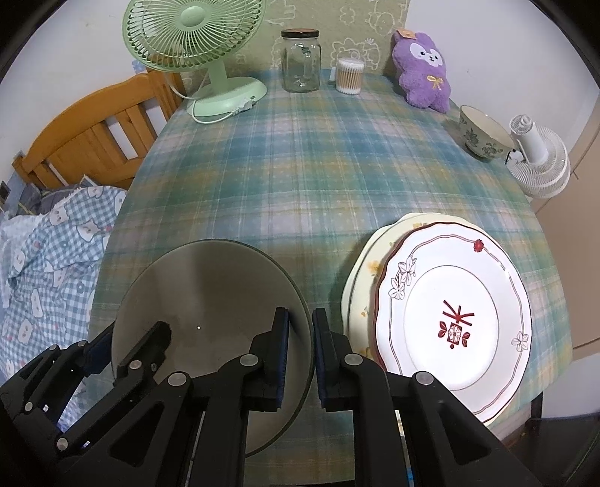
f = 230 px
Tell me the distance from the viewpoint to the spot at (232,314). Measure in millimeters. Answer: 147
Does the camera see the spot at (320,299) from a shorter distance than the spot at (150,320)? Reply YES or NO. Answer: NO
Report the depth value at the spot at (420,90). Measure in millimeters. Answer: 340
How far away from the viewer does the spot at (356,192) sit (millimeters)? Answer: 255
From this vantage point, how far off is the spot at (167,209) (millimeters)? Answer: 250
